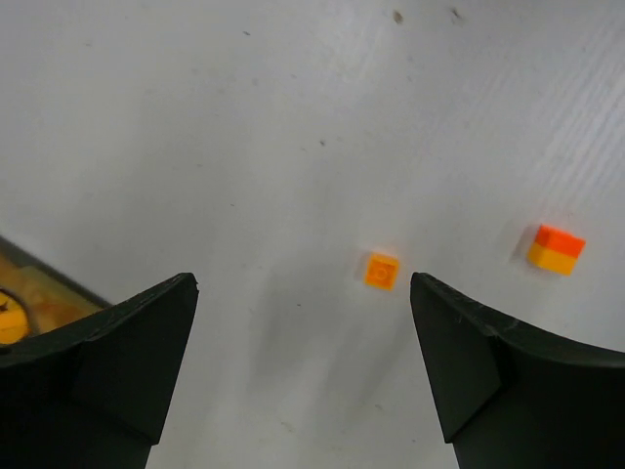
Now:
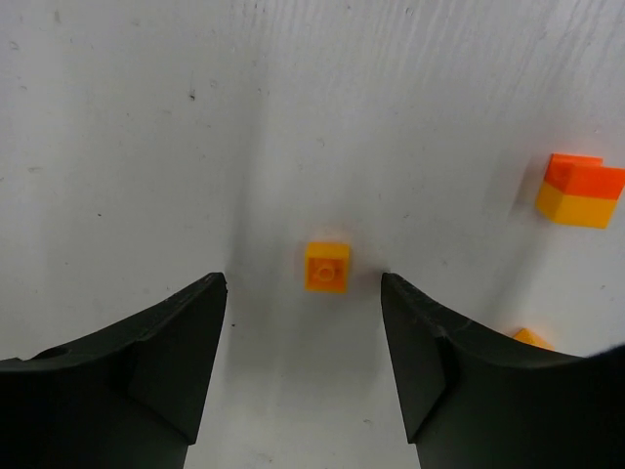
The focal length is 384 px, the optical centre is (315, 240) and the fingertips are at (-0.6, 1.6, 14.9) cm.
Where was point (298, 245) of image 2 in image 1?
[364, 252]
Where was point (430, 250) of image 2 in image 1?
[453, 273]
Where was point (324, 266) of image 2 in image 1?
[381, 268]
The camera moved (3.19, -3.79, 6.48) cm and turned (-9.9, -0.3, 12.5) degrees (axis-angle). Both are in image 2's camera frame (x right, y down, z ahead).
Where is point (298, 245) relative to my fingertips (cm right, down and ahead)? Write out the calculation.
Same point in image 1: (364, 252)
Lens distortion: small
Without the rotation = (364, 252) rotated by (9.9, 0.3, -12.5) degrees = (361, 174)
Shift in y = 174 - 245 = -71 px
Pixels from centre = 174 - 240 = -66 px
Depth = (focal length × move down - pixels from centre × move ahead) / shift = (384 × (-3.79) - (-66) × 6.48) / (-71) = (-1455.36 - (-427.68)) / (-71) = -1027.68 / (-71) = 14.5 cm
Right of the camera = (x - centre x) × depth / focal length = (298 - 315) × 14.5 / 384 = -0.6 cm
Down from the camera = (y - centre y) × depth / focal length = (245 - 240) × 14.5 / 384 = 0.2 cm
From the fingertips = (right, down, depth) - fingertips = (-0.6, 0.2, 14.5) - (-0.6, 1.6, 14.9) = (0.0, -1.4, -0.4) cm
Between the fingers? maybe
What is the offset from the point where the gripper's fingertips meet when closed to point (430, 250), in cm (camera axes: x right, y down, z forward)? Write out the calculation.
Same point in image 1: (453, 273)
Lens distortion: small
Without the rotation = (453, 273) rotated by (9.9, 0.3, -12.5) degrees = (453, 176)
Shift in y = 176 - 250 = -74 px
Pixels from centre = 176 - 240 = -64 px
Depth = (focal length × move down - pixels from centre × move ahead) / shift = (384 × (-3.79) - (-64) × 6.48) / (-74) = (-1455.36 - (-414.72)) / (-74) = -1040.64 / (-74) = 14.1 cm
Right of the camera = (x - centre x) × depth / focal length = (430 - 315) × 14.1 / 384 = 4.2 cm
Down from the camera = (y - centre y) × depth / focal length = (250 - 240) × 14.1 / 384 = 0.4 cm
From the fingertips = (right, down, depth) - fingertips = (4.2, 0.4, 14.1) - (-0.6, 1.6, 14.9) = (4.8, -1.2, -0.8) cm
Between the fingers? maybe
